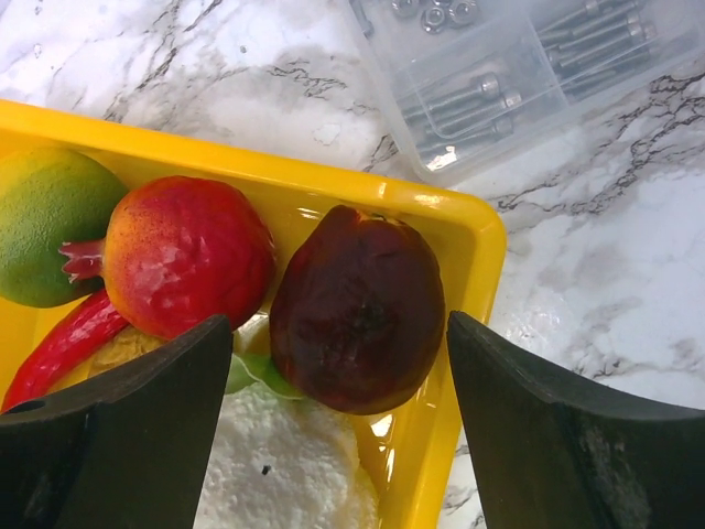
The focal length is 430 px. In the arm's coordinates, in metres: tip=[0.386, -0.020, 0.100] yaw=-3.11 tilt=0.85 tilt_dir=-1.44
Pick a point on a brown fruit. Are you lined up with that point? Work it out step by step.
Brown fruit: pixel (358, 313)
Where the gripper would land, going straight down: (343, 318)
Error right in the image ≈ 0.006 m
Error up in the image ≈ 0.002 m
Image right, in the arm's axes = (cos(yaw), sin(yaw)) = (cos(-3.11), sin(-3.11)) = (-1.000, -0.032)
Image up, in the arm's axes = (-sin(yaw), cos(yaw)) = (0.032, -1.000)
Move = error right × image right + error up × image up = 0.006 × (-1.000, -0.032) + 0.002 × (0.032, -1.000) = (-0.006, -0.002) m
Target = tip + move = (0.386, -0.020) + (-0.006, -0.002) = (0.380, -0.022) m
Distance to move = √((-0.006)² + (-0.002)²) = 0.006 m
Lined up (within 0.02 m)? 0.006 < 0.02, so yes
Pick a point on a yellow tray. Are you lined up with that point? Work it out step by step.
Yellow tray: pixel (470, 243)
Where the gripper would land, going straight down: (343, 318)
Error right in the image ≈ 0.048 m
Error up in the image ≈ 0.029 m
Image right, in the arm's axes = (cos(yaw), sin(yaw)) = (cos(-3.11), sin(-3.11)) = (-1.000, -0.032)
Image up, in the arm's axes = (-sin(yaw), cos(yaw)) = (0.032, -1.000)
Move = error right × image right + error up × image up = 0.048 × (-1.000, -0.032) + 0.029 × (0.032, -1.000) = (-0.047, -0.031) m
Target = tip + move = (0.386, -0.020) + (-0.047, -0.031) = (0.339, -0.051) m
Distance to move = √((-0.047)² + (-0.031)²) = 0.056 m
Lined up (within 0.02 m)? 0.056 ≥ 0.02, so no
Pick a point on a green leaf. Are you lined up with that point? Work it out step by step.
Green leaf: pixel (250, 368)
Where the gripper would land, going straight down: (343, 318)
Error right in the image ≈ -0.040 m
Error up in the image ≈ -0.022 m
Image right, in the arm's axes = (cos(yaw), sin(yaw)) = (cos(-3.11), sin(-3.11)) = (-1.000, -0.032)
Image up, in the arm's axes = (-sin(yaw), cos(yaw)) = (0.032, -1.000)
Move = error right × image right + error up × image up = -0.040 × (-1.000, -0.032) + (-0.022) × (0.032, -1.000) = (0.039, 0.023) m
Target = tip + move = (0.386, -0.020) + (0.039, 0.023) = (0.425, 0.003) m
Distance to move = √(0.039² + 0.023²) = 0.045 m
Lined up (within 0.02 m)? 0.045 ≥ 0.02, so no
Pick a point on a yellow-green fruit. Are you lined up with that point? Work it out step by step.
Yellow-green fruit: pixel (60, 197)
Where the gripper would land, going straight down: (343, 318)
Error right in the image ≈ -0.120 m
Error up in the image ≈ 0.049 m
Image right, in the arm's axes = (cos(yaw), sin(yaw)) = (cos(-3.11), sin(-3.11)) = (-1.000, -0.032)
Image up, in the arm's axes = (-sin(yaw), cos(yaw)) = (0.032, -1.000)
Move = error right × image right + error up × image up = -0.120 × (-1.000, -0.032) + 0.049 × (0.032, -1.000) = (0.122, -0.045) m
Target = tip + move = (0.386, -0.020) + (0.122, -0.045) = (0.508, -0.065) m
Distance to move = √(0.122² + (-0.045)²) = 0.130 m
Lined up (within 0.02 m)? 0.130 ≥ 0.02, so no
